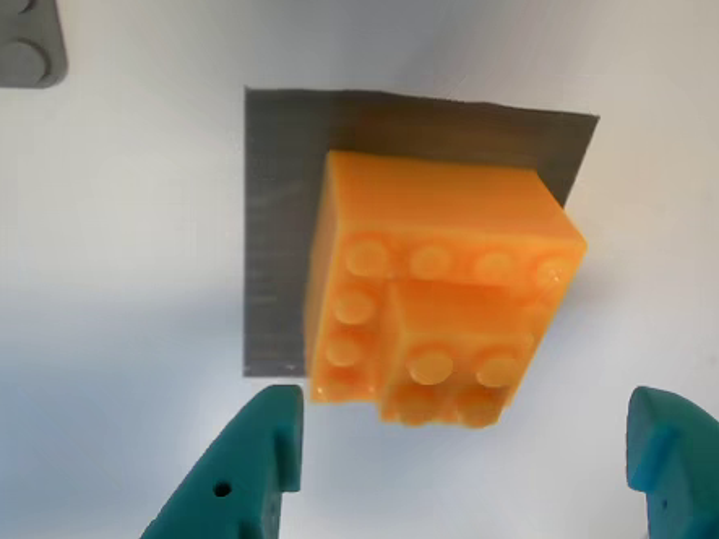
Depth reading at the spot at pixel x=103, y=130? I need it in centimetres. 6.3 cm
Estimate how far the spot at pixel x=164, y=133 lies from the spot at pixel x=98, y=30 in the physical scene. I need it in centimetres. 1.3 cm
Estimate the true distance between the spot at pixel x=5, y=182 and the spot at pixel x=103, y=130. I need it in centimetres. 1.4 cm
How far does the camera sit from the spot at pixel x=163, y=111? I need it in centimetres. 6.3 cm
